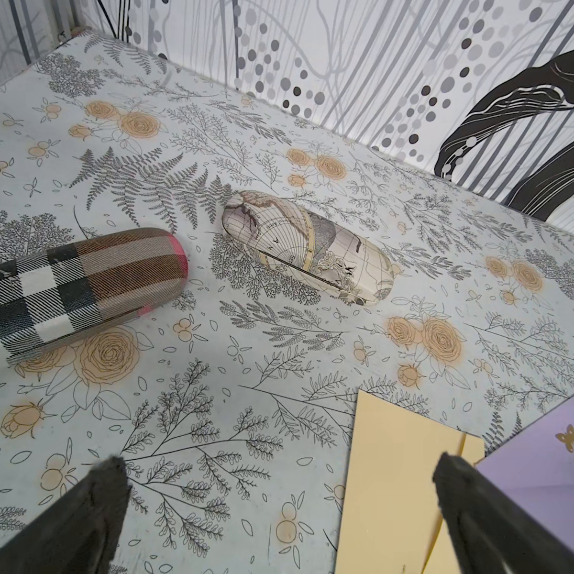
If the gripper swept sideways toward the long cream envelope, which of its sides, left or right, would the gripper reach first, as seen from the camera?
left
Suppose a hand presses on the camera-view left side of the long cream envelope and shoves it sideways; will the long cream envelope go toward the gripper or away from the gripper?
away from the gripper
